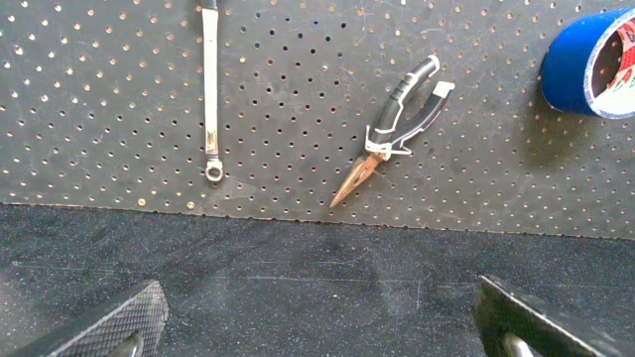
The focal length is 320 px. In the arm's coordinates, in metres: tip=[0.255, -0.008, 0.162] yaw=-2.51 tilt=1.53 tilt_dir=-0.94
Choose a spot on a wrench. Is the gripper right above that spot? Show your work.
Wrench: at (209, 89)
Spot straight below the gripper: below the picture
Gap right in the picture ≈ -0.105 m
Gap up in the picture ≈ 0.241 m
Picture right, in the arm's axes = (cos(yaw), sin(yaw)) = (cos(-2.51), sin(-2.51)) = (-0.807, -0.590)
Picture up, in the arm's axes = (-sin(yaw), cos(yaw)) = (0.590, -0.807)
Move = gap right × picture right + gap up × picture up = -0.105 × (-0.807, -0.590) + 0.241 × (0.590, -0.807) = (0.227, -0.133) m
Goal = tip + move = (0.255, -0.008) + (0.227, -0.133) = (0.482, -0.141) m
Distance to move = √(0.227² + (-0.133)²) = 0.263 m
Lined up (within 0.02 m)? 0.263 ≥ 0.02, so no
